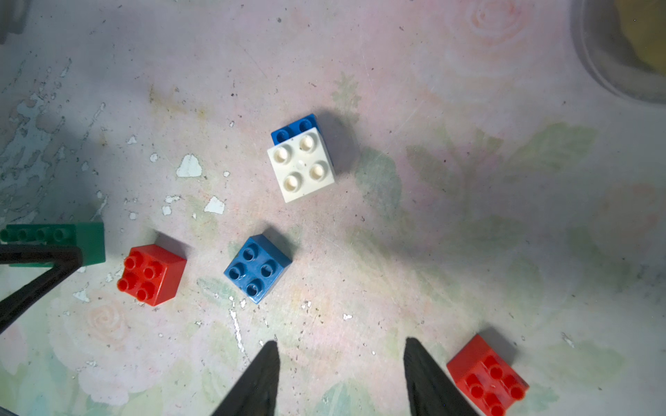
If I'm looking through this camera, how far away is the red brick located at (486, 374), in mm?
Around 148 millimetres.

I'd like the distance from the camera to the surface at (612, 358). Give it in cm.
Around 15.7 centimetres.

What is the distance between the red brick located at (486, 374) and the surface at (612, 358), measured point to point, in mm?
Around 91 millimetres.

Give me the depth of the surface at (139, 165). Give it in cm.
Around 19.3 centimetres.

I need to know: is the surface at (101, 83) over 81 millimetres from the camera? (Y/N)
Y.

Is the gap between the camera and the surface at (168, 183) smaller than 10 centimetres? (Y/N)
N.

